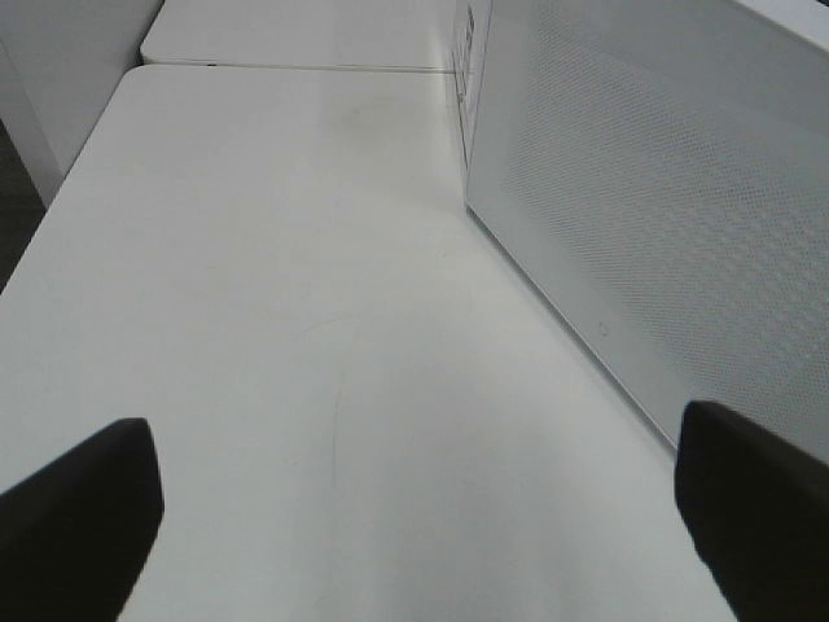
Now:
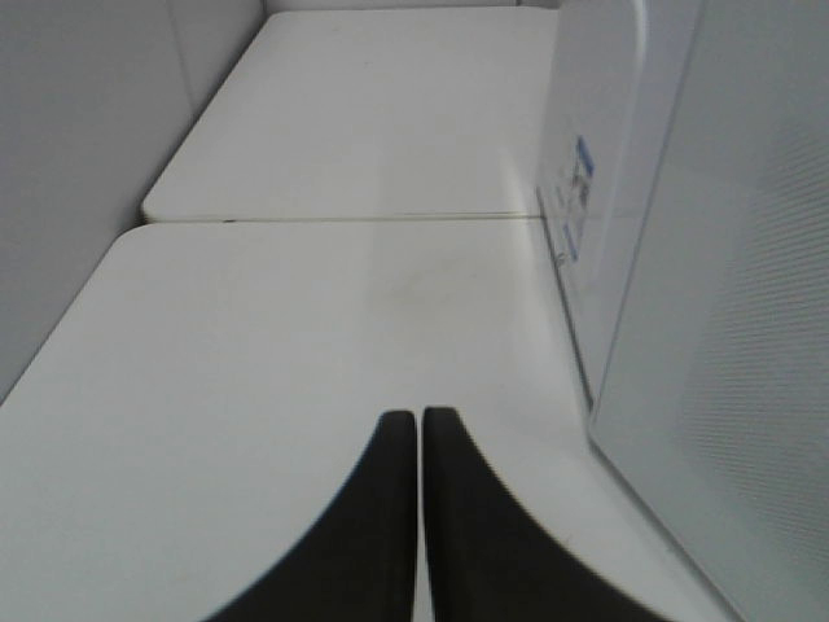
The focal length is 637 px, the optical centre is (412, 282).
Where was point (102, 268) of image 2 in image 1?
[116, 96]
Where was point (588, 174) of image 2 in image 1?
[472, 29]
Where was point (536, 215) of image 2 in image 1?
[450, 71]
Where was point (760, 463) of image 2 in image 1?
[535, 181]
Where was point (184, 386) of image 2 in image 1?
[194, 174]
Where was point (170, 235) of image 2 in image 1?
[165, 74]
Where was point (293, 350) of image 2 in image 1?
[270, 155]
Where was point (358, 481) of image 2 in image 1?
on the gripper
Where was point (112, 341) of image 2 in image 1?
[135, 145]
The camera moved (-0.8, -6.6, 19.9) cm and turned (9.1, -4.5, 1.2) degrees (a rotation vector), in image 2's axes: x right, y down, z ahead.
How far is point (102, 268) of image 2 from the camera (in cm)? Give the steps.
Same point in image 1: (116, 96)
Lens distortion: small
Without the rotation = (116, 96) rotated by (-9.1, 4.5, -1.2) degrees = (180, 211)
Shift in x = 180 - 102 = 78 px
Pixels from centre = 180 - 412 = -232 px
Depth = (focal length · move right - pixels from centre · move ahead) / shift = (637 · (-0.8) - (-232) · 19.9) / 78 = (-509.6 - (-4616.8)) / 78 = 4107.2 / 78 = 52.7 cm
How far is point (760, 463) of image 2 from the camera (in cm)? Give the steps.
Same point in image 1: (535, 181)
Lens distortion: small
Without the rotation = (535, 181) rotated by (-9.1, 4.5, -1.2) degrees = (585, 279)
Shift in y = 279 - 463 = -184 px
Pixels from centre = 279 - 282 = -3 px
Depth = (focal length · move down - pixels from centre · move ahead) / shift = (637 · (-6.6) - (-3) · 19.9) / (-184) = (-4204.2 - (-59.7)) / (-184) = -4144.5 / (-184) = 22.5 cm
